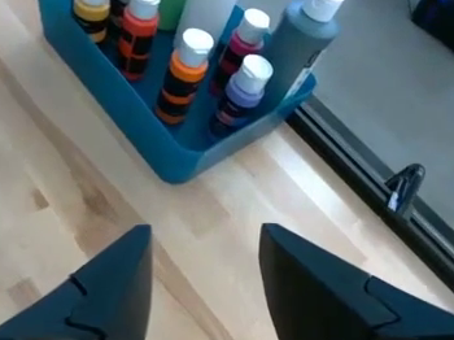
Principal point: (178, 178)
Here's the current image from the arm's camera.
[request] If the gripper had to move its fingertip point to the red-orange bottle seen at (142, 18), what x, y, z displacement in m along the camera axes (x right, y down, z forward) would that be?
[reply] (-0.041, -0.160, 0.278)
